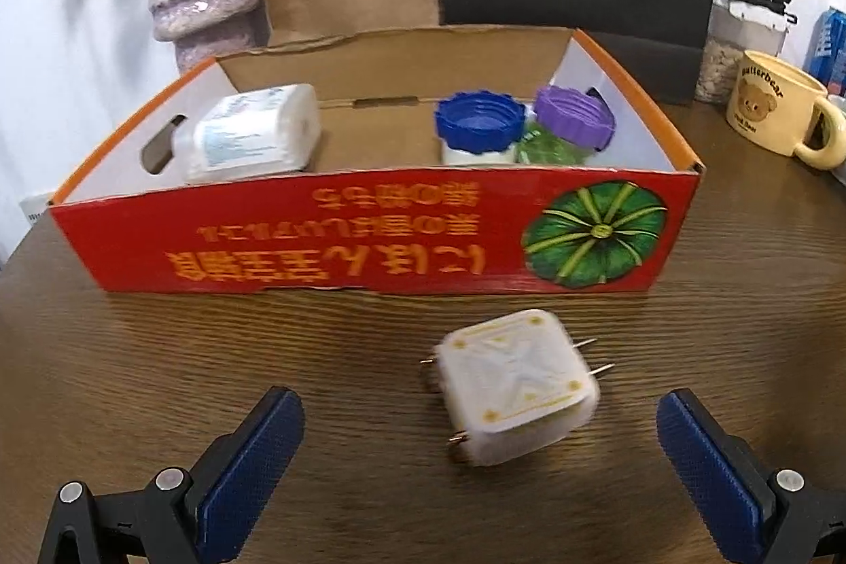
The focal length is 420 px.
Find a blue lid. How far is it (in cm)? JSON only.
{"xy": [480, 119], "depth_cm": 23.0}
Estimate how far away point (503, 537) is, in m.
0.116
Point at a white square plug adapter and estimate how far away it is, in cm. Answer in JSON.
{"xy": [518, 385], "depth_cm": 12.3}
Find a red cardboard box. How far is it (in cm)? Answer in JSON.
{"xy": [374, 238], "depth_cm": 16.0}
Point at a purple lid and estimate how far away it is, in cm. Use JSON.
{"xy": [574, 115], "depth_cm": 21.6}
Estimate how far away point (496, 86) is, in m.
0.334
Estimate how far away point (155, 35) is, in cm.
30.1
